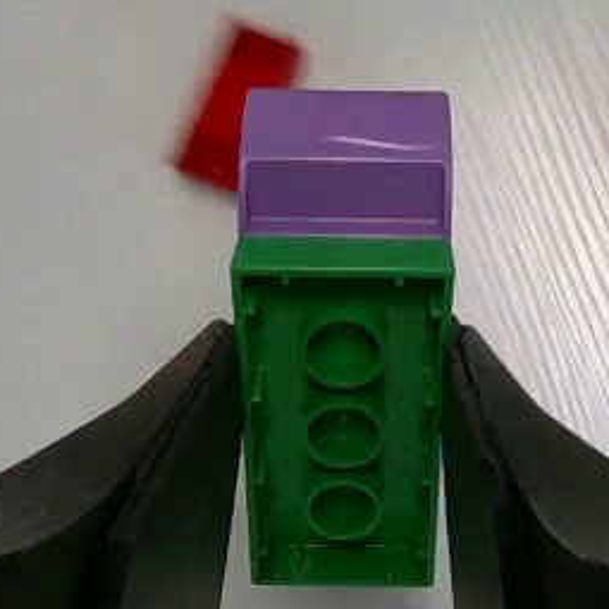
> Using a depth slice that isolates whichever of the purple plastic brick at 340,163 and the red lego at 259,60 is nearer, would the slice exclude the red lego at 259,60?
Yes
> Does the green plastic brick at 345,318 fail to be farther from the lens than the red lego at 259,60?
Yes
